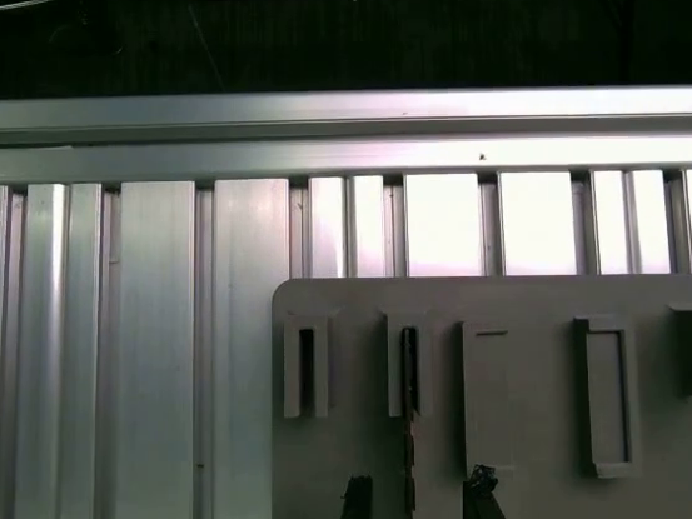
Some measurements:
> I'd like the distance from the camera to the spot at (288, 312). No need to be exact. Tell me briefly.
The range from the camera to the spot at (288, 312) is 20 cm.
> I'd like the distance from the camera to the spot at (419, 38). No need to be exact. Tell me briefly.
The range from the camera to the spot at (419, 38) is 100 cm.
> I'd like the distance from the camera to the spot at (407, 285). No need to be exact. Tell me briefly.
The range from the camera to the spot at (407, 285) is 19 cm.
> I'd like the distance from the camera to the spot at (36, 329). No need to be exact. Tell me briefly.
The range from the camera to the spot at (36, 329) is 20 cm.
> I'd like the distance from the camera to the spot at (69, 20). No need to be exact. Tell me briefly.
The range from the camera to the spot at (69, 20) is 103 cm.
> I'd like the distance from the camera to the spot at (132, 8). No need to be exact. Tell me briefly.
The range from the camera to the spot at (132, 8) is 103 cm.
